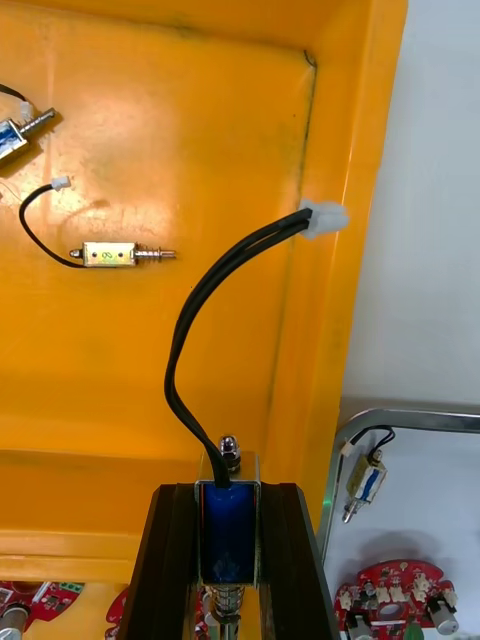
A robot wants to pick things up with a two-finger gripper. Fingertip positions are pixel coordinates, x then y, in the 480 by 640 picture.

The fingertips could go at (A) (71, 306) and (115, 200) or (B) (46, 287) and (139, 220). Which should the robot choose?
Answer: A

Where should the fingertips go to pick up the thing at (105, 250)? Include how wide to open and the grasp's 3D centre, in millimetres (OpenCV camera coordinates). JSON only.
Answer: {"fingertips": [[76, 296], [119, 212]], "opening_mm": 58, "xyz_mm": [-80, -33, 238]}

